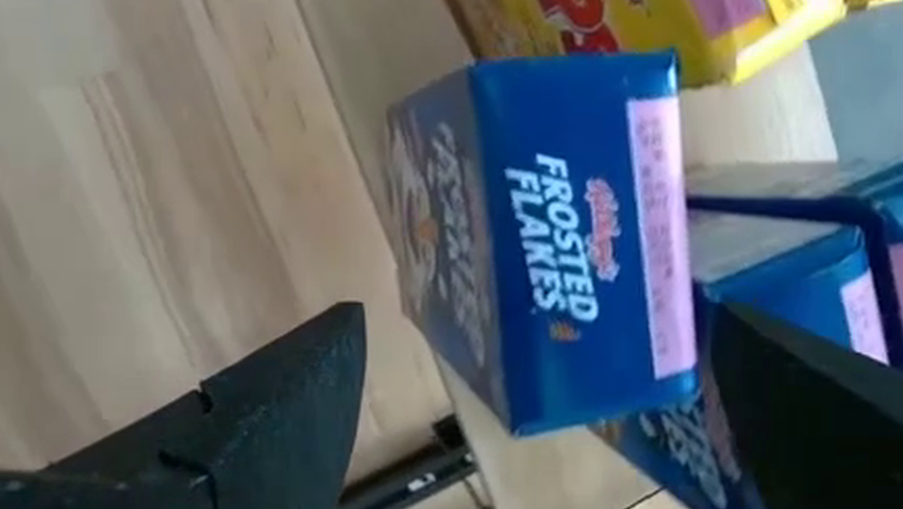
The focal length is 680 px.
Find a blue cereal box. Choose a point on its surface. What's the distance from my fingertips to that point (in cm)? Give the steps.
Where the fingertips would meet: at (548, 327), depth ≈ 10.9 cm
Blue cereal box: at (564, 243), depth ≈ 12.8 cm
Ahead = object depth - fingertip depth = 12.8 - 10.9 = 1.9 cm
Right of the fingertips ≈ 0.5 cm
Down from the fingertips ≈ -1.3 cm
Total distance = √(ahead² + right² + down²) = √(1.9² + 0.5² + (-1.3)²) = 2.4 cm
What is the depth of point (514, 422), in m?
0.13
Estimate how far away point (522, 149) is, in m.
0.13
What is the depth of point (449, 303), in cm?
16.7
